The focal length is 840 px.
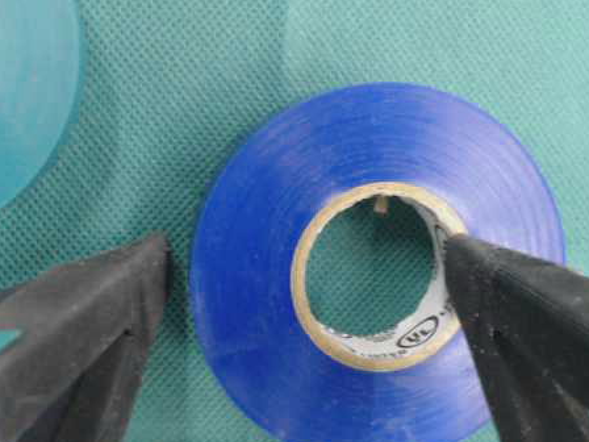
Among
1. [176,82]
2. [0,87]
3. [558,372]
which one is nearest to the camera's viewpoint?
[558,372]

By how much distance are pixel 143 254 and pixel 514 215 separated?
7.0cm

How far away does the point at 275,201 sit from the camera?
15.5 centimetres

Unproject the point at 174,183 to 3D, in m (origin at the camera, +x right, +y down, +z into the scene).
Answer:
(-0.024, -0.008, 0.169)

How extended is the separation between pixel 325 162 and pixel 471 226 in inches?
1.22

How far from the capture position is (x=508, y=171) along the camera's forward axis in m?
0.159

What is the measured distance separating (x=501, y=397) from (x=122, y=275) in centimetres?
6.8

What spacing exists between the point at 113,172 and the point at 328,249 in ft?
0.153

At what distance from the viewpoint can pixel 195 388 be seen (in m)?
0.176

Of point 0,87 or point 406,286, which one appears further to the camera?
point 406,286

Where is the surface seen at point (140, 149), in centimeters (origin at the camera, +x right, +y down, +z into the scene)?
(-3.1, -1.4, 16.7)

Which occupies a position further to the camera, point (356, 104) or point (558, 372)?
point (356, 104)

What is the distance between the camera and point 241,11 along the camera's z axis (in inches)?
6.55

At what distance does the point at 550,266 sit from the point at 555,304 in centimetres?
1.9

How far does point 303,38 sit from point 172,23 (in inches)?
1.03

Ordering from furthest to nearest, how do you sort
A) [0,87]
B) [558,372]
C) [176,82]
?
1. [176,82]
2. [0,87]
3. [558,372]

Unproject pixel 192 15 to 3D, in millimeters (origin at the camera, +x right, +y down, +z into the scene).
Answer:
(-20, -41, 165)

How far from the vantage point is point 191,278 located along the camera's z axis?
155 millimetres

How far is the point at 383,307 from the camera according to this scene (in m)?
0.179

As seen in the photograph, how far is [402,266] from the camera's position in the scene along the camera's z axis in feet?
0.585

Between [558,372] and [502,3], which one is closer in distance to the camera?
[558,372]

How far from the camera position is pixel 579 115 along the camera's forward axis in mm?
179

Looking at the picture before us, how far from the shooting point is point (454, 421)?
0.166m
